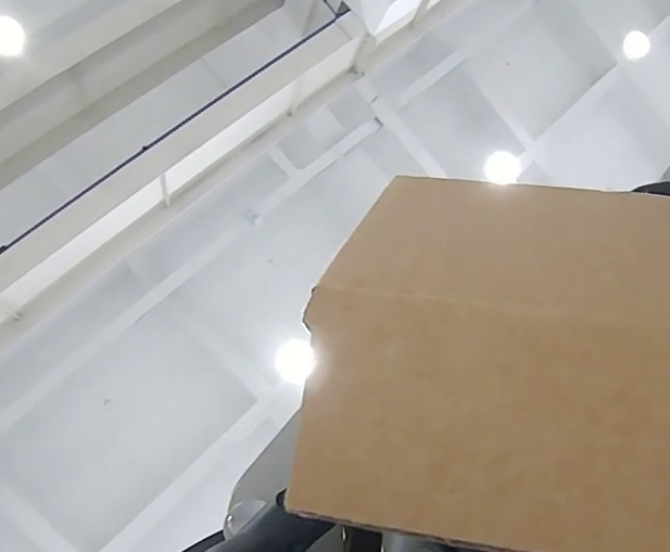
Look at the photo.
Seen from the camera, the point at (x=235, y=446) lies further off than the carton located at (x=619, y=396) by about 11.2 ft.
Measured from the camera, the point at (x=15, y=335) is 11.2 ft away.
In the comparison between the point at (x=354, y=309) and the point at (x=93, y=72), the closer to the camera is the point at (x=354, y=309).
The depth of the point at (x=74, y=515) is 11.4 ft.
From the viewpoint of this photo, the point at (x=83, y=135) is 11.5 ft away.
